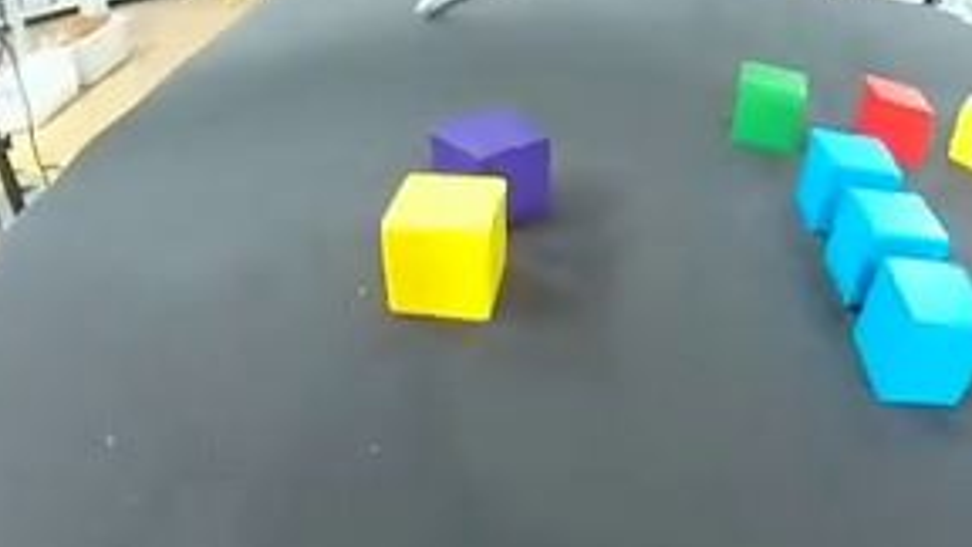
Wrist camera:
[request] If you cut the photo vertically between the blue cube located at (926, 332) and the yellow cube located at (447, 224), would the yellow cube located at (447, 224) be on the left-hand piece?
[reply] Yes.
[request] To keep a tool well away from the yellow cube located at (447, 224), on which side of the blue cube located at (926, 332) should it wait, right or left in the image?
[reply] Right.
[request] Pushing a blind up over this picture from the bottom, which disappears first: the purple cube located at (491, 140) or the blue cube located at (926, 332)?
[reply] The blue cube.
